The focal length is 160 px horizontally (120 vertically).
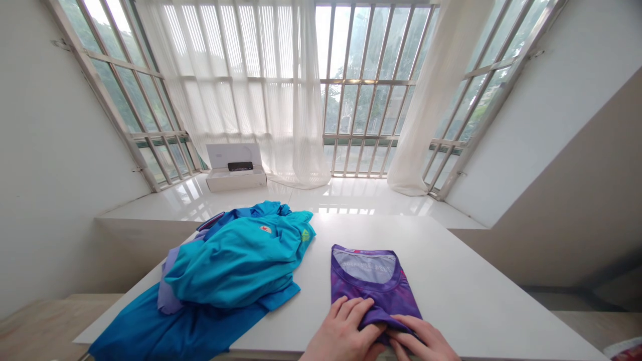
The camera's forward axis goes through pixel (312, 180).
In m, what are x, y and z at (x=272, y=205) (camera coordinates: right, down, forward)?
(-0.163, 0.136, 0.627)

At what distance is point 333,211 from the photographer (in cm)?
154.4

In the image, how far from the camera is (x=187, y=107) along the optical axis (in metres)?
1.01

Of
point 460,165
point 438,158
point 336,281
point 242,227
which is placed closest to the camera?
point 336,281

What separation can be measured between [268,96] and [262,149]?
44.4cm

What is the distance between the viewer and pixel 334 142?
3.810 ft

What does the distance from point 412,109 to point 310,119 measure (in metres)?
0.63

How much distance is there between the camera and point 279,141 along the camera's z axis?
1.10 meters

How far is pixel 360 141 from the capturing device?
1150 millimetres

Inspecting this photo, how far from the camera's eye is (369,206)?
1442 millimetres

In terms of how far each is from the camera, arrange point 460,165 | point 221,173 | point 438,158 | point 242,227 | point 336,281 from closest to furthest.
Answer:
point 336,281
point 242,227
point 460,165
point 438,158
point 221,173

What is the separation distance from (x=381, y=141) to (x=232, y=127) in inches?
43.35

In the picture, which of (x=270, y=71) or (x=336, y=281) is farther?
(x=270, y=71)

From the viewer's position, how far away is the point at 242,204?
1622 mm

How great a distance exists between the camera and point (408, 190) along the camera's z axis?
1.02 metres

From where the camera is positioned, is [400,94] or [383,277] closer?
[383,277]

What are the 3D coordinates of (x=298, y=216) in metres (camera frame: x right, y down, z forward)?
(-0.046, 0.164, 0.522)

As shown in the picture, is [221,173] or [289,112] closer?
[289,112]

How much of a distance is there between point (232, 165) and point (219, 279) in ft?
3.35

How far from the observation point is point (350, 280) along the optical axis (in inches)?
14.40

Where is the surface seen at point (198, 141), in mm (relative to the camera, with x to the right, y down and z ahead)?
(-845, -368, 1146)

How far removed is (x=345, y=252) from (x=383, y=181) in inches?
37.33

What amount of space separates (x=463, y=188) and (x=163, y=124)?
1.85 meters
